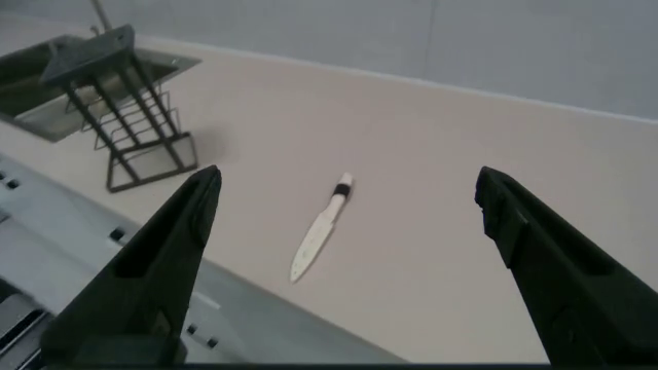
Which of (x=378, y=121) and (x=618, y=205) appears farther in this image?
(x=378, y=121)

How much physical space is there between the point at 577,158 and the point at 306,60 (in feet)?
1.925

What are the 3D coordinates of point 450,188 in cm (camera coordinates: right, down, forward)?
(17.5, 0.6, 46.7)

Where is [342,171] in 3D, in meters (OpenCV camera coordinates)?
(0.026, -0.020, 0.506)

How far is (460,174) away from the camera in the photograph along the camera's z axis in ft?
1.591

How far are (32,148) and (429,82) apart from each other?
0.742 m

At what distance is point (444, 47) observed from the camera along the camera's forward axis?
0.627 m

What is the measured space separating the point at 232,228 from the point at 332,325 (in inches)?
7.27

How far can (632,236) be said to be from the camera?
1.305 feet

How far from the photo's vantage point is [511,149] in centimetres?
51.7

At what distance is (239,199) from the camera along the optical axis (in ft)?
1.583

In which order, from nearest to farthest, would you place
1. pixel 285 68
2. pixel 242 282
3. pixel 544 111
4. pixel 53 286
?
pixel 242 282 → pixel 544 111 → pixel 285 68 → pixel 53 286

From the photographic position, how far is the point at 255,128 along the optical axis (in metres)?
0.595

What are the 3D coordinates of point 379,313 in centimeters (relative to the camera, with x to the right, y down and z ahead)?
(5.8, 13.8, 35.6)

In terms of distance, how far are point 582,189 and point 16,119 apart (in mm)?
1007

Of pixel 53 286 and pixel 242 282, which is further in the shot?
pixel 53 286

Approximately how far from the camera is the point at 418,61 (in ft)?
2.189

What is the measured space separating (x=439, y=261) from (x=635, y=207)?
10.87 inches

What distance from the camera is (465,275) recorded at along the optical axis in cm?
37.6

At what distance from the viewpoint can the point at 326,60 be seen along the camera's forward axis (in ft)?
2.561

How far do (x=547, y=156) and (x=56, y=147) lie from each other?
2.642ft

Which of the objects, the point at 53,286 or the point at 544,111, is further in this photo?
the point at 53,286

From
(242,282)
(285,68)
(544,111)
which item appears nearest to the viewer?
(242,282)
